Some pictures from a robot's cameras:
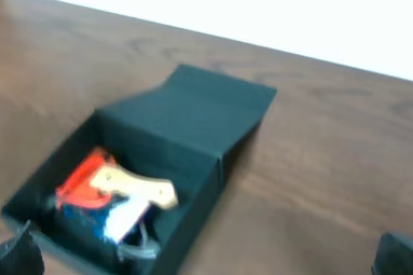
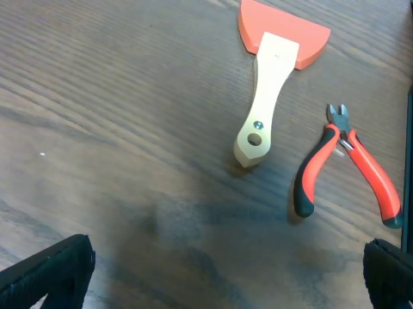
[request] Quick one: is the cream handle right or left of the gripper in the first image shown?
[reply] left
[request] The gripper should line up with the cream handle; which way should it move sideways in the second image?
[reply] right
